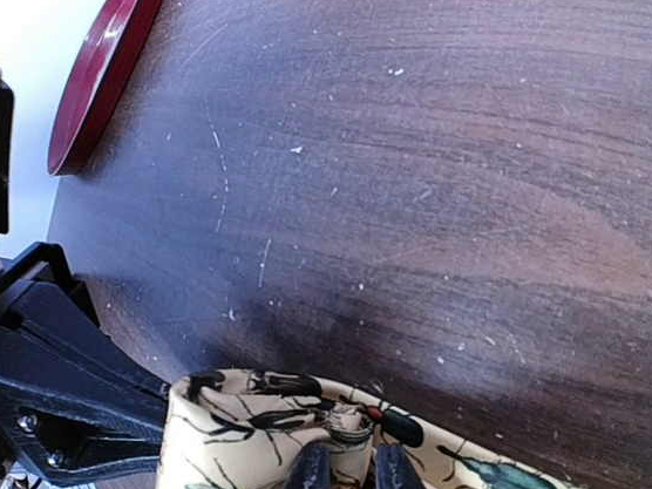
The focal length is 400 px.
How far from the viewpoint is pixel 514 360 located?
3.37 inches

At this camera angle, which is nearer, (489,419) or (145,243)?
(489,419)

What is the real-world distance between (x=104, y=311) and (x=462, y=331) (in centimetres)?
25.7

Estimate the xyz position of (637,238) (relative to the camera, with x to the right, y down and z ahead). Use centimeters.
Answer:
(7.0, -0.1, 7.0)

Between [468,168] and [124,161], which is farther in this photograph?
[124,161]

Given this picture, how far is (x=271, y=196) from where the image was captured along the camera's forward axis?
15.2cm

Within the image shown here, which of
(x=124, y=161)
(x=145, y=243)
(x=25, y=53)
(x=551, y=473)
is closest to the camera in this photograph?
(x=551, y=473)

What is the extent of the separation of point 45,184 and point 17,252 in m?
0.114

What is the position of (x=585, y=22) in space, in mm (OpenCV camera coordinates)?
(71, -62, 82)

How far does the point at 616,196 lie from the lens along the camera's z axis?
0.075m

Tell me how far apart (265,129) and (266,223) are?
0.138ft

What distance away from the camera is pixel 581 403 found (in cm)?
7.3

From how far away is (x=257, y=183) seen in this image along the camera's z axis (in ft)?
0.524

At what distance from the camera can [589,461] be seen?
0.223 feet

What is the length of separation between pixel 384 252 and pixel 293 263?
0.037m

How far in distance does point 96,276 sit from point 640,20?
35.0cm

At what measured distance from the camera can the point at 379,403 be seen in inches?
4.21

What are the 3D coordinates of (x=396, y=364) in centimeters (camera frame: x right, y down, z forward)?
(2.0, 3.3, 10.6)

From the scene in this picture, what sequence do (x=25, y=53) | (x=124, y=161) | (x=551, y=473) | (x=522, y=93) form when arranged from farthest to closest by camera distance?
(x=25, y=53) → (x=124, y=161) → (x=522, y=93) → (x=551, y=473)

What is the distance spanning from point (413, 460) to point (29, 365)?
0.111 meters

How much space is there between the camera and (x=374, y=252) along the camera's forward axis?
4.61 inches

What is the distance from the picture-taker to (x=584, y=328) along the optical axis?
2.98 inches

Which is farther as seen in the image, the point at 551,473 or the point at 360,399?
the point at 360,399
